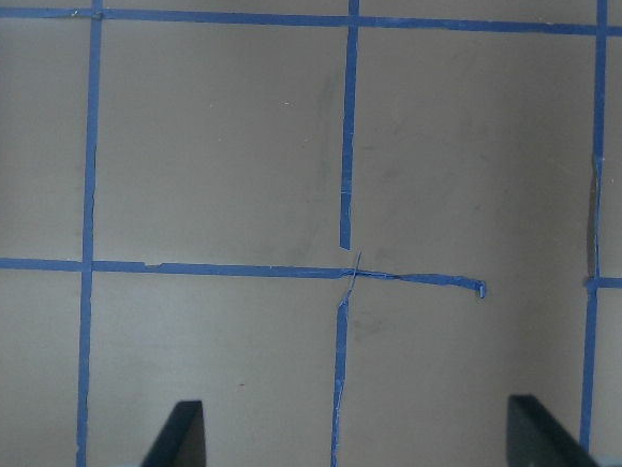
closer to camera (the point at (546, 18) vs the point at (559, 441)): The point at (559, 441).
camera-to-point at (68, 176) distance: 0.471 meters.
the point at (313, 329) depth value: 0.473 meters.
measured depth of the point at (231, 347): 0.474 meters.
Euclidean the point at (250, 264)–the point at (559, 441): 0.374 meters.
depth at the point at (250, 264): 0.472 meters.
